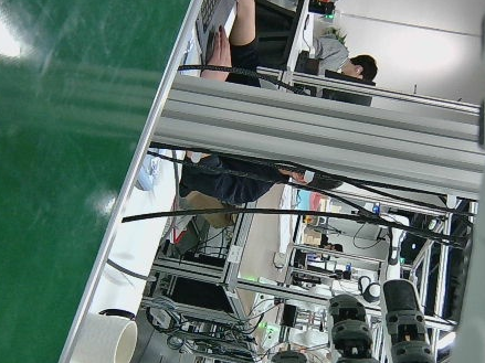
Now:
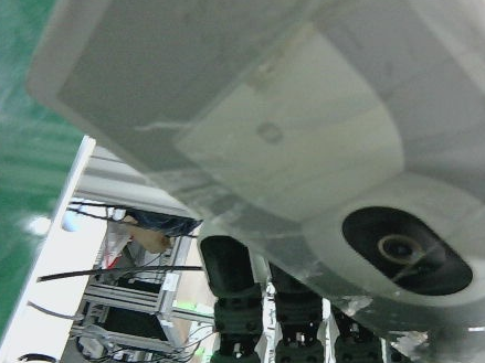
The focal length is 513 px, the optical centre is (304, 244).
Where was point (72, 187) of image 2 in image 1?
[159, 109]
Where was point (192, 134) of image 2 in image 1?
out of view
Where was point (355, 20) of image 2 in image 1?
out of view
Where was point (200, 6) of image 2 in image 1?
out of view
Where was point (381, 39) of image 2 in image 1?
out of view
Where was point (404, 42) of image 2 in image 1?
out of view
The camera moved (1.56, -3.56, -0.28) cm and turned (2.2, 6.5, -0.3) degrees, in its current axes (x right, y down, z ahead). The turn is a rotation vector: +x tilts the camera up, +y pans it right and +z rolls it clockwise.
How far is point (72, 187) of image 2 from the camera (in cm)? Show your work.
In image 1: (159, 109)
Lens distortion: small
Without the rotation = (159, 109) rotated by (-2.2, -6.5, 0.3) degrees = (96, 124)
Shift in y = 124 - 187 = -63 px
Pixels from centre = 124 - 244 = -120 px
Depth = (focal length * move down - pixels from centre * move ahead) / shift = (513 * (-3.56) - (-120) * (-0.28)) / (-63) = (-1826.28 - 33.6) / (-63) = -1859.88 / (-63) = 29.5 cm
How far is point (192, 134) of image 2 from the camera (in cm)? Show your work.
In image 1: out of view, so can't triangulate
Depth by eye ~ 9.9 cm
